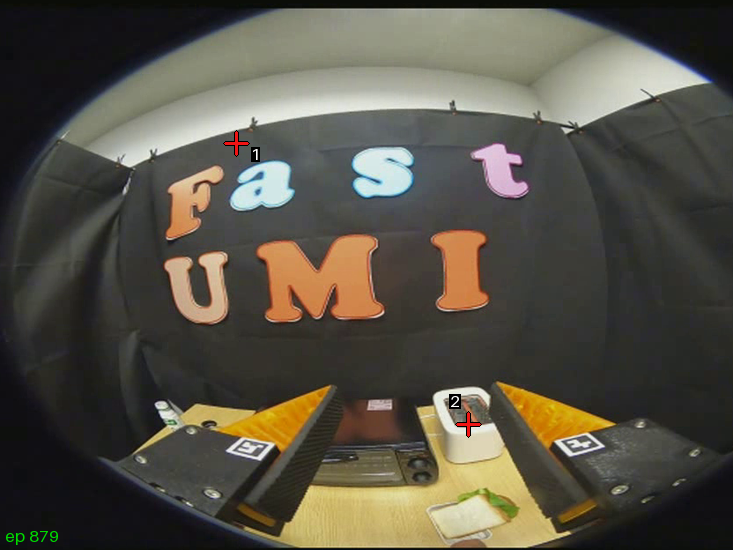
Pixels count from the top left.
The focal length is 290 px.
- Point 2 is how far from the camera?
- That's 51.1 cm.
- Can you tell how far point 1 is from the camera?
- Looks like 95.4 cm.
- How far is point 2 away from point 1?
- They're about 129.7 cm apart.
